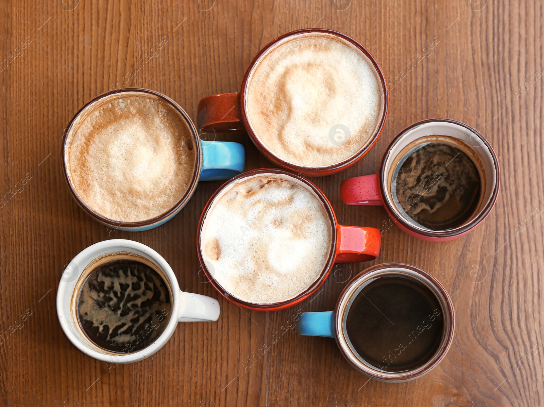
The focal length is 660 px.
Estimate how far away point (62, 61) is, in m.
0.55
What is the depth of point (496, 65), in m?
0.55
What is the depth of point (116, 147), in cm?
49.9
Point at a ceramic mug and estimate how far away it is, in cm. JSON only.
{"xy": [238, 115], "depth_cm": 49.3}
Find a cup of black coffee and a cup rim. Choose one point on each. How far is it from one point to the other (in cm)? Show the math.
Cup of black coffee: pixel (125, 302), depth ≈ 50.3 cm
Cup rim: pixel (326, 167), depth ≈ 47.8 cm
Offset across the image ≈ 18.1 cm
Depth offset = 50.3 − 47.8 = 2.5 cm
Straight-line distance = √(offset across the image² + depth offset²) = √(18.1² + 2.5²) = 18.3 cm
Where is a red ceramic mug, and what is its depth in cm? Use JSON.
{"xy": [307, 100], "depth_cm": 50.0}
